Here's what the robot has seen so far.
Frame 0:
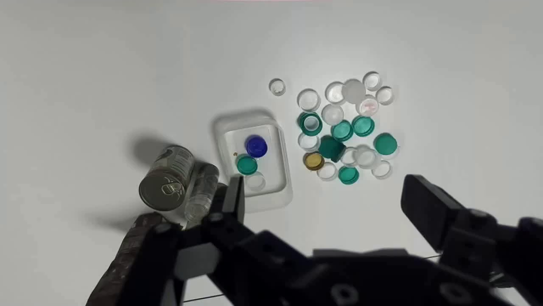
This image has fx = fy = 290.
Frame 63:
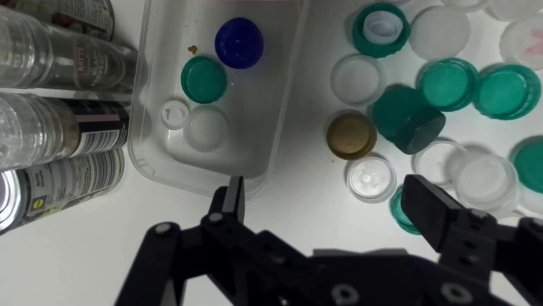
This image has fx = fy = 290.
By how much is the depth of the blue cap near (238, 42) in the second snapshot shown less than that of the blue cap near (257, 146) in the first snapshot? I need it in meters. 0.313 m
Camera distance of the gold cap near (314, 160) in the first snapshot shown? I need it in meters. approximately 0.583 m
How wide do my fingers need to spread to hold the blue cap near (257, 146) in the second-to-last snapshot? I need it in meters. approximately 0.042 m
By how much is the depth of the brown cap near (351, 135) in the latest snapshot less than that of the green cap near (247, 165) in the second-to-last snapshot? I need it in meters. 0.330 m
